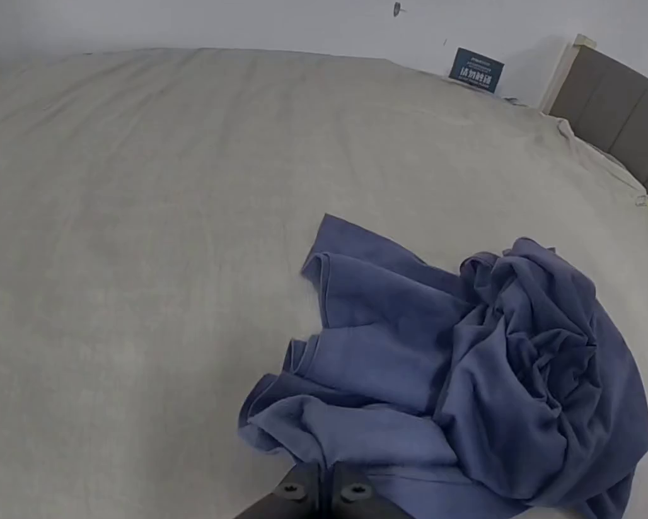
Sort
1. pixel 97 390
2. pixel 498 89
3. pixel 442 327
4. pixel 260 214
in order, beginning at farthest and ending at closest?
pixel 498 89 > pixel 260 214 > pixel 442 327 > pixel 97 390

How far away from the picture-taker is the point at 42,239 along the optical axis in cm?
25.1

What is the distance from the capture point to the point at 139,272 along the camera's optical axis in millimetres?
247

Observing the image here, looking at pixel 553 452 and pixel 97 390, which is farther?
pixel 97 390

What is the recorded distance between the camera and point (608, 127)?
75.1 cm

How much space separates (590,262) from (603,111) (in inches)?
28.28

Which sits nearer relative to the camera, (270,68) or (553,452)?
(553,452)

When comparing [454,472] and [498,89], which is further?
[498,89]

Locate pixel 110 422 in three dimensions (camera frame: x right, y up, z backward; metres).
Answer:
(-0.124, -0.090, -0.167)

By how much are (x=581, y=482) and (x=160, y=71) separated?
83.2 cm

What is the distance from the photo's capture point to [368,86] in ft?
2.265

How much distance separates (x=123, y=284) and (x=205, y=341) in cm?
8.2

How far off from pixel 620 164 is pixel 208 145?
95.1cm

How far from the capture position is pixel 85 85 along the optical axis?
52.9cm

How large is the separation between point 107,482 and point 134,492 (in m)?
0.017

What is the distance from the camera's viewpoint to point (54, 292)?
21.9 cm

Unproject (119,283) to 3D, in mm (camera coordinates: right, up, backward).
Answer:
(-151, -14, -237)

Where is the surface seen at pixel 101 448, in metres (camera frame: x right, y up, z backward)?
(-0.126, -0.101, -0.155)

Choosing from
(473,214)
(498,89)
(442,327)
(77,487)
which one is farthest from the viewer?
(498,89)

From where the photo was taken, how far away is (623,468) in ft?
0.458

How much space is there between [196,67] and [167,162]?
424 mm

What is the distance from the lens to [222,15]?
838mm

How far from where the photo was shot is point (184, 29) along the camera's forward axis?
844 mm
